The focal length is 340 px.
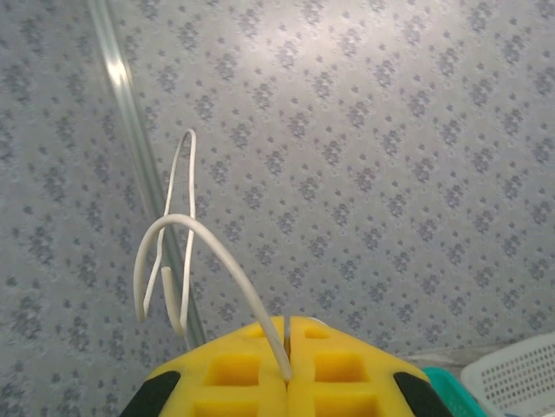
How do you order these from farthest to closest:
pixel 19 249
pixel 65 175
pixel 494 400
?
pixel 494 400 → pixel 65 175 → pixel 19 249

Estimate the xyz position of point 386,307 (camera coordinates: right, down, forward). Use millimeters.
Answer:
(237, 224, 769)

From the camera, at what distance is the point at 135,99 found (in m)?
0.652

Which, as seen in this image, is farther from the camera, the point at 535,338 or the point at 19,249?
the point at 535,338

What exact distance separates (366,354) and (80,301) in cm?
49.4

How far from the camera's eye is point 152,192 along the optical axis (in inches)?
27.10

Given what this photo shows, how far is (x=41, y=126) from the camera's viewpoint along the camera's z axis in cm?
44.0

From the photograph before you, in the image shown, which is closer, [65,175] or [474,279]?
[65,175]

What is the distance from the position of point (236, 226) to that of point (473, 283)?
0.534 meters

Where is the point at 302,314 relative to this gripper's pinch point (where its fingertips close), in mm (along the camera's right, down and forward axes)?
(45, 206, 683)

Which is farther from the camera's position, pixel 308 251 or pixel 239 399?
pixel 308 251

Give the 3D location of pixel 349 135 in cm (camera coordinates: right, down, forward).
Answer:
(13.3, -14.4, 66.5)

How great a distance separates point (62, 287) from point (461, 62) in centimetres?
74.0

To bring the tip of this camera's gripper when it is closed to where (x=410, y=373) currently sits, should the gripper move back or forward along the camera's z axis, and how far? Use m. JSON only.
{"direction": "back", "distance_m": 0.030}

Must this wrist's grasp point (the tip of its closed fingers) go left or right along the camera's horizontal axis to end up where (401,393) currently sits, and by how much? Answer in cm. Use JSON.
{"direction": "right", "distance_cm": 1.9}

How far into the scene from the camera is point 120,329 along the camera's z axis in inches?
21.05

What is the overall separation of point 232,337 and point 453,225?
0.731 meters

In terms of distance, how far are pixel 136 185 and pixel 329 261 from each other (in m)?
0.428

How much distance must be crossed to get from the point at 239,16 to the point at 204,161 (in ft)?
0.907

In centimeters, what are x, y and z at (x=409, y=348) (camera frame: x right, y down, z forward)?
(30.2, 32.9, 79.6)

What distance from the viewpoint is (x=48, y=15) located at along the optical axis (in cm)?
48.8

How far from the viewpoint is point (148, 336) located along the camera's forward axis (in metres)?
0.617

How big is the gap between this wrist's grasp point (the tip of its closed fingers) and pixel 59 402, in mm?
446

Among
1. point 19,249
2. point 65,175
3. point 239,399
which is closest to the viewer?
point 239,399

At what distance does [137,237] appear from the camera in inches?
24.97

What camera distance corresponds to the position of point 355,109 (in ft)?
2.135

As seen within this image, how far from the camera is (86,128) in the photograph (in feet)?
1.755
